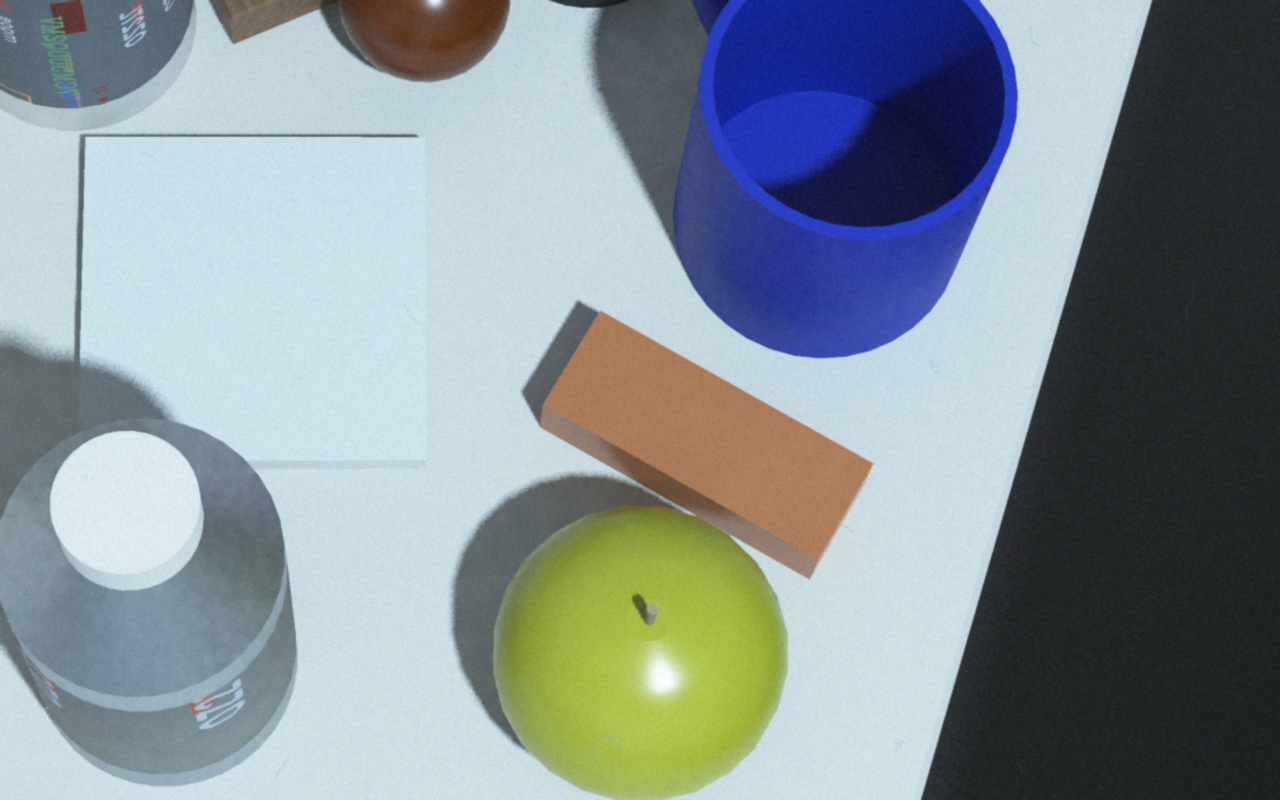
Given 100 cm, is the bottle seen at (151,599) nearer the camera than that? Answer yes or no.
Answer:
Yes.
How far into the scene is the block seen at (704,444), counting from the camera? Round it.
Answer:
85 cm.
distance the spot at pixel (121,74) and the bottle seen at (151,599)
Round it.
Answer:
18 cm.
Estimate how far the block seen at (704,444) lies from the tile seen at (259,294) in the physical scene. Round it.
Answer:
12 cm.
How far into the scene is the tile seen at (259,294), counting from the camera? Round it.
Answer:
87 cm.
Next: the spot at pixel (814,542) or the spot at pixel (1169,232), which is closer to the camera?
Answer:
The spot at pixel (814,542).
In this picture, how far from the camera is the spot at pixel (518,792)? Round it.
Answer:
84 cm.
